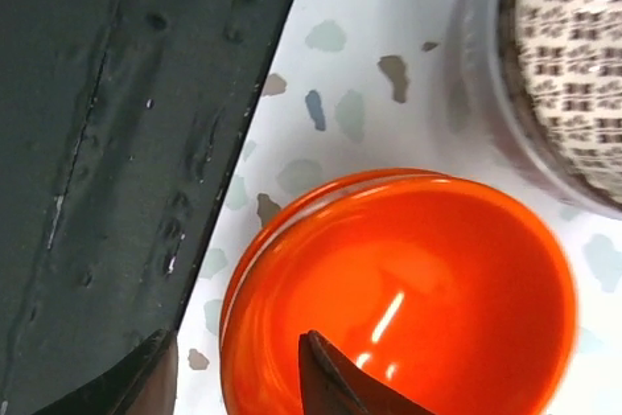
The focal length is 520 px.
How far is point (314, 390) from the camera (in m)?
0.123
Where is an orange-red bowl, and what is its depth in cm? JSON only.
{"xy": [428, 272], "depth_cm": 18.2}
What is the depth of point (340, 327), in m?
0.191
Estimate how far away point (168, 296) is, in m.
0.225
